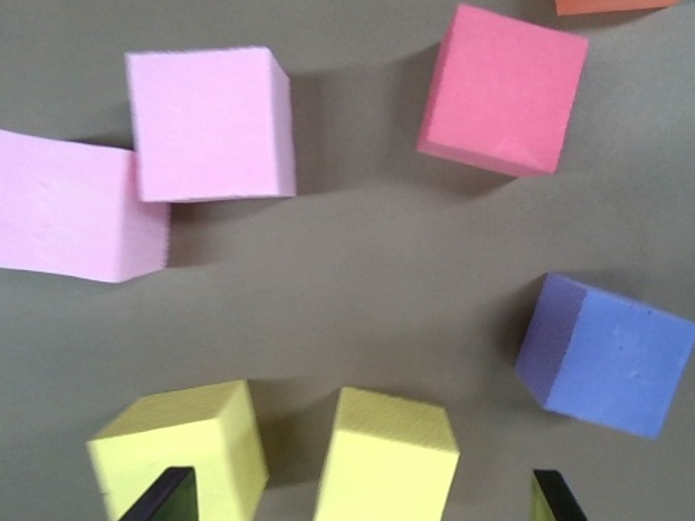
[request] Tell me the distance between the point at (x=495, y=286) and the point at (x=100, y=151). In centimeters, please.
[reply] Approximately 20.9 cm.
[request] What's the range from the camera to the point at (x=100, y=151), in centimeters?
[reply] I'd estimate 25.8 cm.
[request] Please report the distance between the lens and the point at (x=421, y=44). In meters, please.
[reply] Depth: 0.303 m.
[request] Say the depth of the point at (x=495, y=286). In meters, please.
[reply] Its depth is about 0.315 m.
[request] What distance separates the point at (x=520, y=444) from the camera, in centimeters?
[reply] Close to 32.5 cm.
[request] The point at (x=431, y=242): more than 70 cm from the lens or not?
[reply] Nope.
